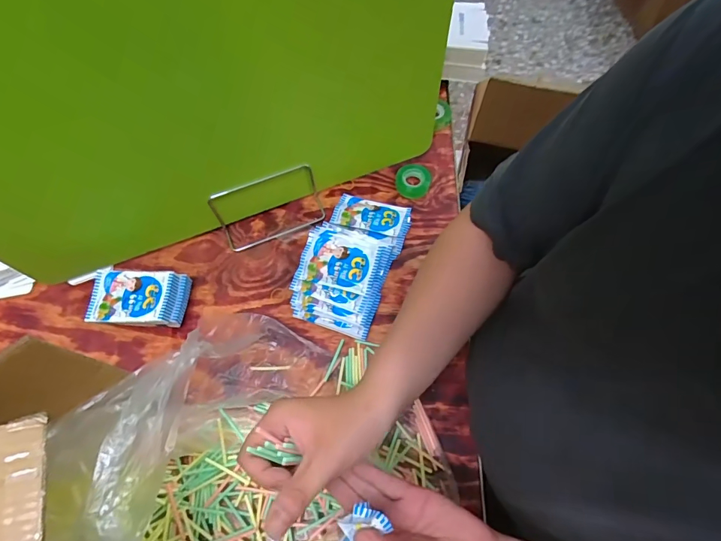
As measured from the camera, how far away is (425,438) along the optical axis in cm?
50.2

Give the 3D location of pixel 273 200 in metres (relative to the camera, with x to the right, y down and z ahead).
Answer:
(-0.129, -0.102, 0.622)

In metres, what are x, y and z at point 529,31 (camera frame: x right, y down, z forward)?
(0.651, -0.923, 1.633)

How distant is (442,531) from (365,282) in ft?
0.920

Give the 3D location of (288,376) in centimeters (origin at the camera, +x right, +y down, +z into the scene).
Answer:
(-9.2, 13.4, 53.7)

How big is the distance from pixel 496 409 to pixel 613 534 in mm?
144

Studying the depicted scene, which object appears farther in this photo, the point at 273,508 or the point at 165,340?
the point at 165,340

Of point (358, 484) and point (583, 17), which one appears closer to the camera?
point (358, 484)

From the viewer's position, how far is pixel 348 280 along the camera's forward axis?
1.781 ft

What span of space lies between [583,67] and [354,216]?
1457 mm

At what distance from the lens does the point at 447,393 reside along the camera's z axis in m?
0.538

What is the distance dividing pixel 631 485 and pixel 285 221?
50.5 centimetres

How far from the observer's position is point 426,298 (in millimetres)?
400

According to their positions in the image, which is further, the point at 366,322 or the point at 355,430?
the point at 366,322

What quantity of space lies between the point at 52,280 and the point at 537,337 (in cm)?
62.2

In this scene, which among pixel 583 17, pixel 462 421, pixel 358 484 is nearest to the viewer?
pixel 358 484

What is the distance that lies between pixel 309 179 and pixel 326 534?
1.455 ft

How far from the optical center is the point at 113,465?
1.086 feet

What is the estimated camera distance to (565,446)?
0.331 m

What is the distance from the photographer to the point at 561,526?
0.361 metres

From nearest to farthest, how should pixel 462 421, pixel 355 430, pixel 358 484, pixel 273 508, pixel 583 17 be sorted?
pixel 273 508
pixel 355 430
pixel 358 484
pixel 462 421
pixel 583 17

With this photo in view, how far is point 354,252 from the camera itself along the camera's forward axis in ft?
1.816

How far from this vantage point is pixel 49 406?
0.378 metres
